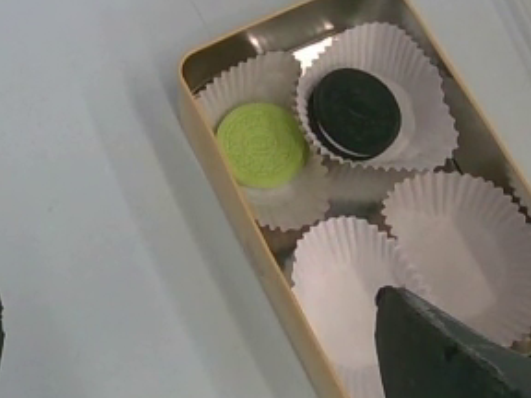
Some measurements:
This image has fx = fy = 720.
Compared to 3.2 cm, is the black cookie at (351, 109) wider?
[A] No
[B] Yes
B
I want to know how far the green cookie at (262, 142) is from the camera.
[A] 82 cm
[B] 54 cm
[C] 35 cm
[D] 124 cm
C
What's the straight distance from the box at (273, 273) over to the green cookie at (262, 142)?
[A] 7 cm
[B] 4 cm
A
